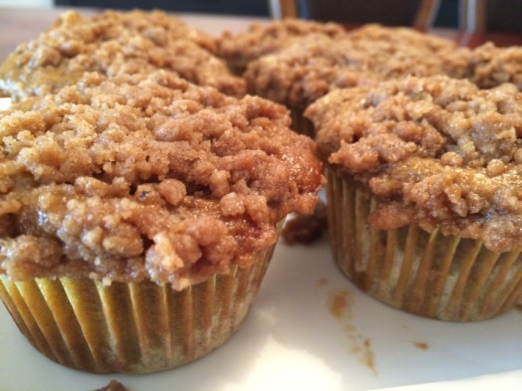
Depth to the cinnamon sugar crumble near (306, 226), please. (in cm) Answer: 19.4
